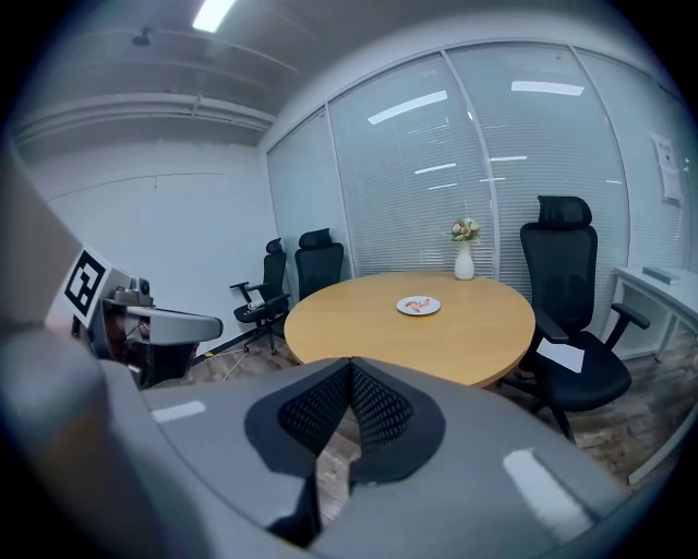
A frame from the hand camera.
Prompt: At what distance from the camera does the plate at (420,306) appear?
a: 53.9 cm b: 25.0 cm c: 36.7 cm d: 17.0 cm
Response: a: 53.9 cm

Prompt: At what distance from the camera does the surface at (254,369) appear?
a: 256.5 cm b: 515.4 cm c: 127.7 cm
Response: c: 127.7 cm

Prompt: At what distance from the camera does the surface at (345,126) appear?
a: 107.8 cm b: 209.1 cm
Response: a: 107.8 cm

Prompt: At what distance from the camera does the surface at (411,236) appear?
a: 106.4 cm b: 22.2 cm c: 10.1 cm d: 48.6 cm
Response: a: 106.4 cm

